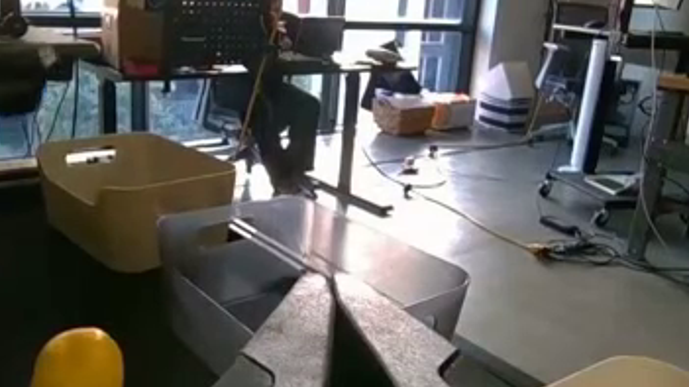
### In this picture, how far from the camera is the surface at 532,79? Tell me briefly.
Roughly 4.9 m from the viewpoint.

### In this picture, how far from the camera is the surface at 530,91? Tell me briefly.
Roughly 4.9 m from the viewpoint.

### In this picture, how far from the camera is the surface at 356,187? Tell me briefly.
Roughly 3.6 m from the viewpoint.

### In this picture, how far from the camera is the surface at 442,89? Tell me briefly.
Roughly 4.9 m from the viewpoint.

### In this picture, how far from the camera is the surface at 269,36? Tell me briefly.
Roughly 2.4 m from the viewpoint.

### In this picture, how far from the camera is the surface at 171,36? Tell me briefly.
Roughly 2.1 m from the viewpoint.

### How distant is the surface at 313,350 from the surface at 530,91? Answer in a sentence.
My estimate is 5.1 m.

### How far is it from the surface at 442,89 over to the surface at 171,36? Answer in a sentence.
It comes to 3.2 m.

